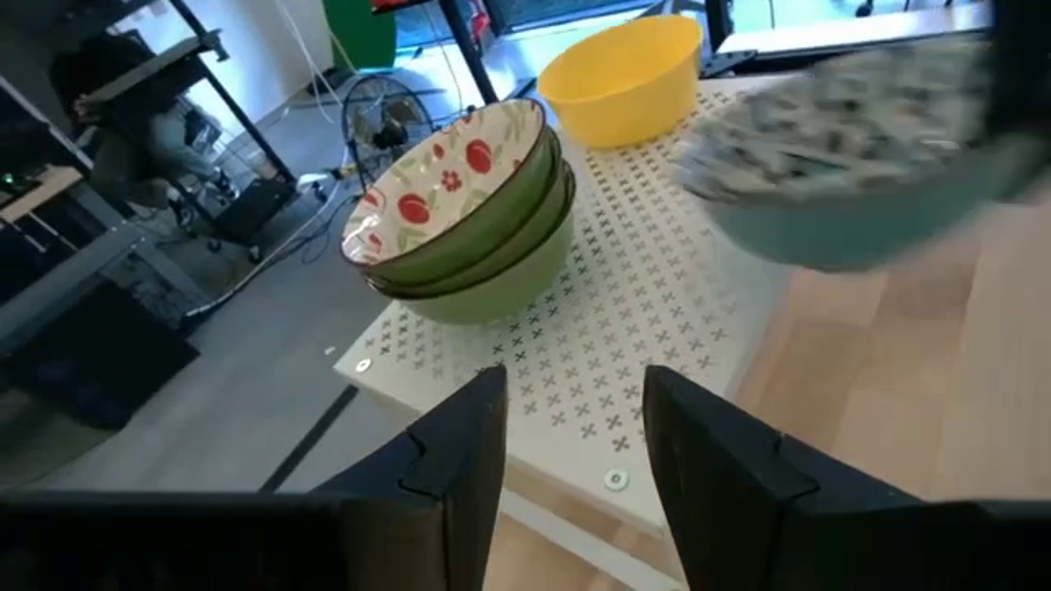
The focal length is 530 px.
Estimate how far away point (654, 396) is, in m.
0.101
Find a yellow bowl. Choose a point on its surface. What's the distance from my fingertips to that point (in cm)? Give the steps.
Where the fingertips would meet: pixel (579, 394), depth: about 11.0 cm
Yellow bowl: pixel (618, 107), depth: about 34.6 cm
Forward = object depth - fingertip depth = 34.6 - 11.0 = 23.6 cm
Right of the fingertips: about 4.7 cm
Down from the fingertips: about -14.6 cm
Straight-line distance = sqrt(forward^2 + right^2 + down^2) = sqrt(23.6^2 + 4.7^2 + (-14.6)^2) = 28.1 cm
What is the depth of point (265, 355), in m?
2.339
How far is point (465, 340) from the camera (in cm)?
29.4
